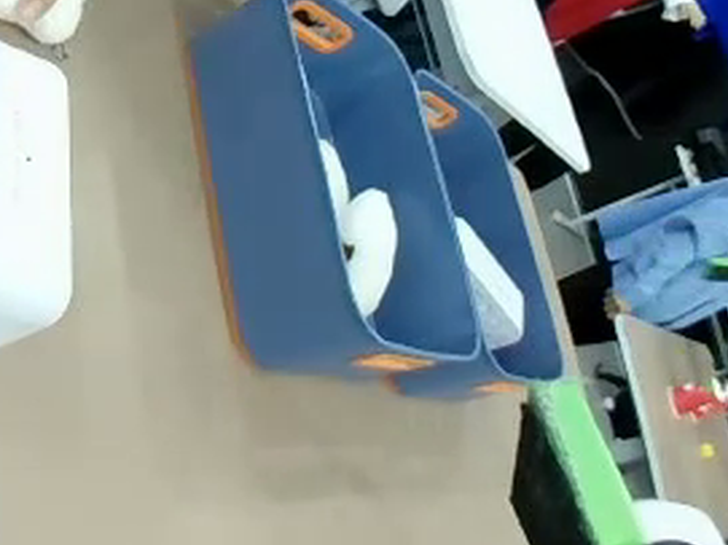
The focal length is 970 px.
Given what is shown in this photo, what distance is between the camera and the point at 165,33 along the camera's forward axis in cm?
66.8

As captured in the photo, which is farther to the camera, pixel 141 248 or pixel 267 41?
pixel 267 41

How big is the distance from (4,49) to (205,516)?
0.286 metres

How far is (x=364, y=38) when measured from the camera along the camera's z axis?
2.547 feet

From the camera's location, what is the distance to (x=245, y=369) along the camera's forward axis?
2.051 ft

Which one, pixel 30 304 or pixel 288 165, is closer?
pixel 30 304

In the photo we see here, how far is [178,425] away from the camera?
1.809 feet

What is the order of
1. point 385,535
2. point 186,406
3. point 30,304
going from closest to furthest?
1. point 30,304
2. point 186,406
3. point 385,535

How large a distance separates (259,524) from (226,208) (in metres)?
0.208

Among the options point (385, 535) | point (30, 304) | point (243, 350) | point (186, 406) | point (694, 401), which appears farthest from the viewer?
point (694, 401)

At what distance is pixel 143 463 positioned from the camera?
0.515 metres

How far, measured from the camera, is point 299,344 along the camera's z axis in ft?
1.989

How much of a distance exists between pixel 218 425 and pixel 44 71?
24.9 centimetres

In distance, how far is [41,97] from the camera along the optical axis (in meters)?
0.423

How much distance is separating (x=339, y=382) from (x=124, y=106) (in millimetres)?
264

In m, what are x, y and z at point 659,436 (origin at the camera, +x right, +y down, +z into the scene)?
(0.646, 0.365, 2.051)

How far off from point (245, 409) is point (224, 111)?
203 mm

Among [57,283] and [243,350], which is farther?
[243,350]

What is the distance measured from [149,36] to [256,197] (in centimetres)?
14.1

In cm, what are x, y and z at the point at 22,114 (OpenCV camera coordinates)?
(-15.1, -6.9, 41.0)

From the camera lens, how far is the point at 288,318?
60.3 cm

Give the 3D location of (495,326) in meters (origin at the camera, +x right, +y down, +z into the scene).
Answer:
(0.118, 0.049, 0.864)

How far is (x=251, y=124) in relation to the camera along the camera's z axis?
25.01 inches
